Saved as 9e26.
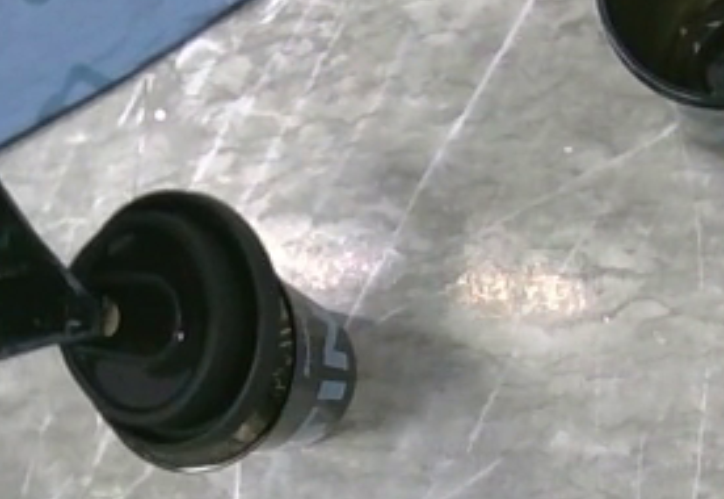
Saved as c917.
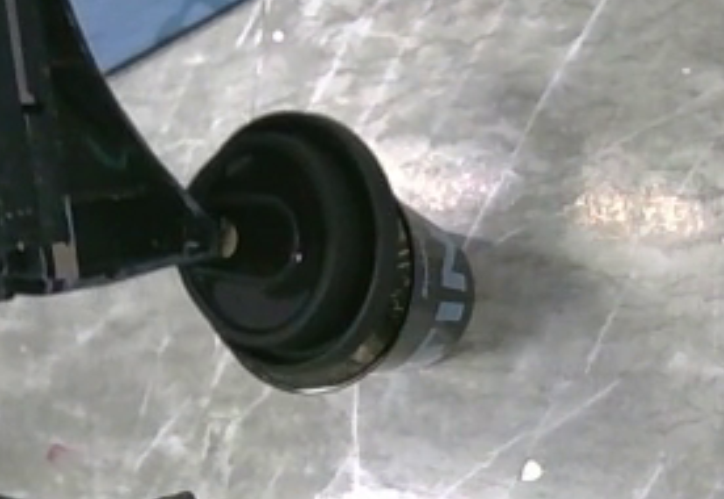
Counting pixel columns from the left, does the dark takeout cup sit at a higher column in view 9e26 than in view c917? no
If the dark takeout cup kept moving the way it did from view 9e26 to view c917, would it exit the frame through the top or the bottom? the top
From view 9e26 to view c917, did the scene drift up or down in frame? up
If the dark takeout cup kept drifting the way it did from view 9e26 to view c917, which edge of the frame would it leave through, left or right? right
